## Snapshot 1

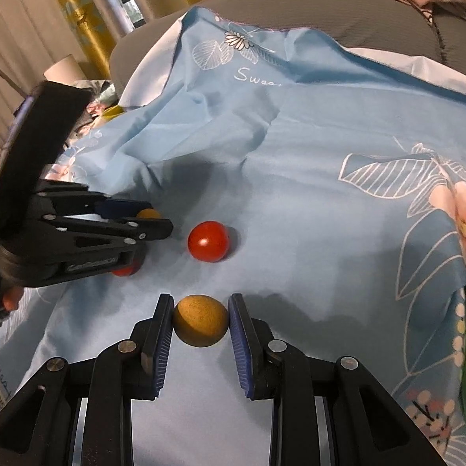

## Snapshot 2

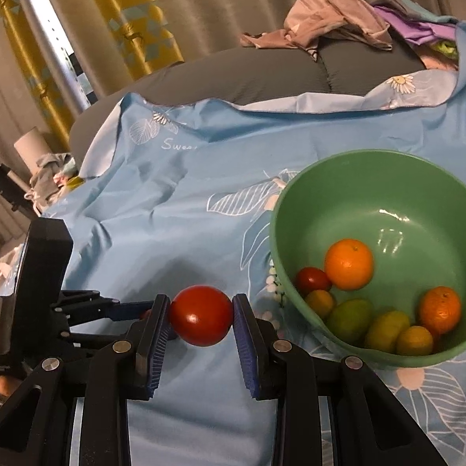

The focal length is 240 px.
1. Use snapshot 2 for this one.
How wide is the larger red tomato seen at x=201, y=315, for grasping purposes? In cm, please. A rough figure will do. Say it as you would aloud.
Three centimetres.
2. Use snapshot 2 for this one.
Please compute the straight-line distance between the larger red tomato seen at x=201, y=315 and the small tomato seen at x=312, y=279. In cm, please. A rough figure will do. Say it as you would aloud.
Thirteen centimetres.
